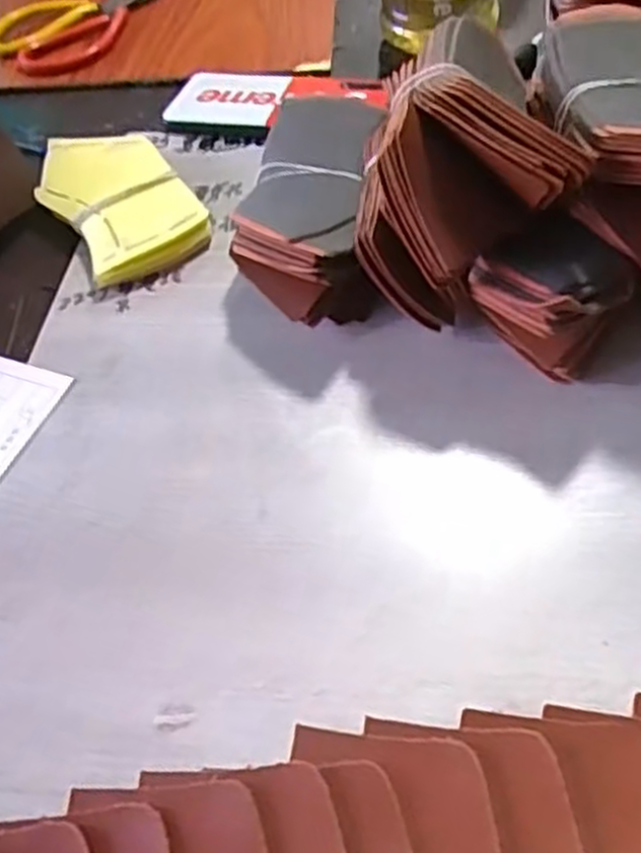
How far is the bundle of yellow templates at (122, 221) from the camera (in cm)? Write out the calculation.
Opposite edges: (52, 138), (145, 278)
Real size ≈ 10.9 cm
Size in the image = sqrt((145 - 52)^2 + (278 - 138)^2) = 168 px
Focal length ≈ 810 px
Distance = focal length * real size / size in the image = 810 * 10.9 / 168 = 52.6 cm
